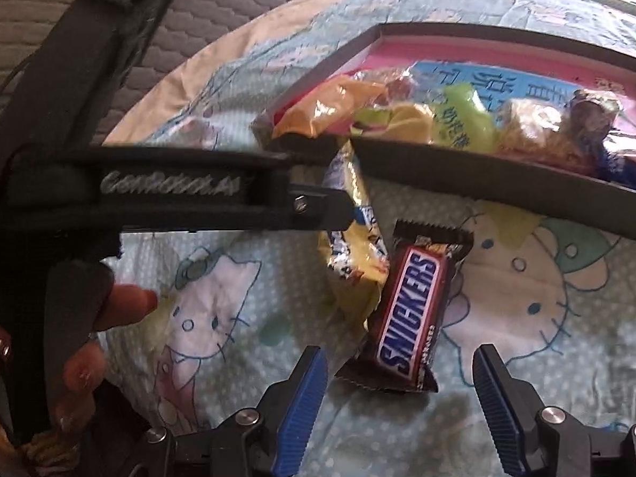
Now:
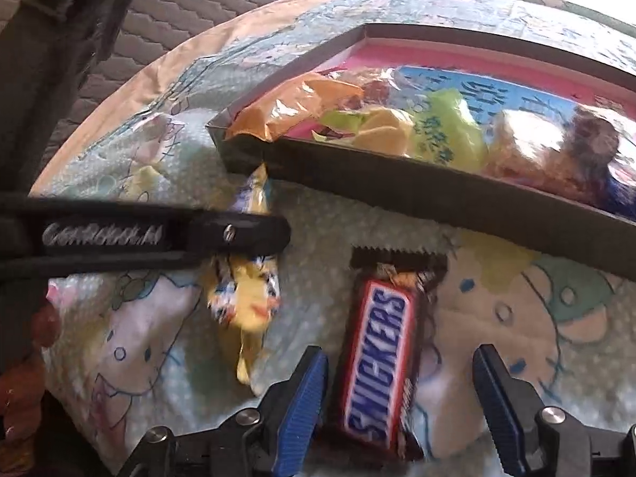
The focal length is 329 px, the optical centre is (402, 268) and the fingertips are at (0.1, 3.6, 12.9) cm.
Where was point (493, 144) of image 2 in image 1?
[502, 128]
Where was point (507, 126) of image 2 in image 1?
[514, 113]
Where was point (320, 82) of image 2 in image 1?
[352, 84]
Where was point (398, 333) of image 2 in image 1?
[428, 288]
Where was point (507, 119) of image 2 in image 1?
[513, 107]
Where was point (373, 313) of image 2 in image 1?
[409, 271]
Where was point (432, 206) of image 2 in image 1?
[455, 183]
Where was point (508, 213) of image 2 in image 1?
[518, 185]
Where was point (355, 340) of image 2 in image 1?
[393, 292]
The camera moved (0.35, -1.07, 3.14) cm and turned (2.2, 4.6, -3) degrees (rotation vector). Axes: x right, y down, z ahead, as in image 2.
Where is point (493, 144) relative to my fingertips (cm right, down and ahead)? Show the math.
Match in image 1: (502, 128)
Lens distortion: too large to triangulate
Estimated depth ≈ 15.7 cm
Right of the camera ≈ 4.7 cm
Down from the camera ≈ -6.4 cm
From the fingertips = (right, down, depth) − fingertips = (4.7, -6.4, 15.7) − (0.1, 3.6, 12.9) = (4.6, -10.0, 2.8) cm
Between the fingers? no
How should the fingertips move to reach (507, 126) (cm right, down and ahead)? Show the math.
Match in image 1: (514, 113)
Lens distortion: too large to triangulate
Estimated depth ≈ 15.0 cm
Right of the camera ≈ 5.4 cm
Down from the camera ≈ -7.2 cm
From the fingertips = (right, down, depth) − fingertips = (5.4, -7.2, 15.0) − (0.1, 3.6, 12.9) = (5.3, -10.8, 2.1) cm
Between the fingers? no
